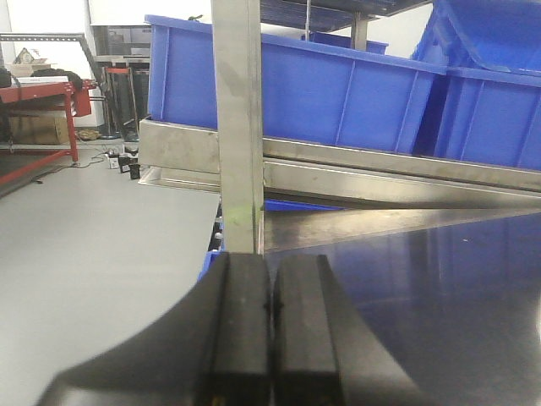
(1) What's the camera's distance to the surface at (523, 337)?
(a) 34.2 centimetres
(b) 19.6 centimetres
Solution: (a) 34.2 centimetres
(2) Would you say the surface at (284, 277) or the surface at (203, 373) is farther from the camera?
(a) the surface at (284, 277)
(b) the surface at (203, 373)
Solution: (a) the surface at (284, 277)
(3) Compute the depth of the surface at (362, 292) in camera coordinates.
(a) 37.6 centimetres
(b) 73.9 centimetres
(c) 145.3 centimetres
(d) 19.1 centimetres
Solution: (a) 37.6 centimetres
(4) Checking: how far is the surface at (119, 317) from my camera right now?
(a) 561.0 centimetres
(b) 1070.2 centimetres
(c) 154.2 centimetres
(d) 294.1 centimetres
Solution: (c) 154.2 centimetres
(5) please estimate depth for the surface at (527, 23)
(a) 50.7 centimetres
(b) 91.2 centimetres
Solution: (b) 91.2 centimetres
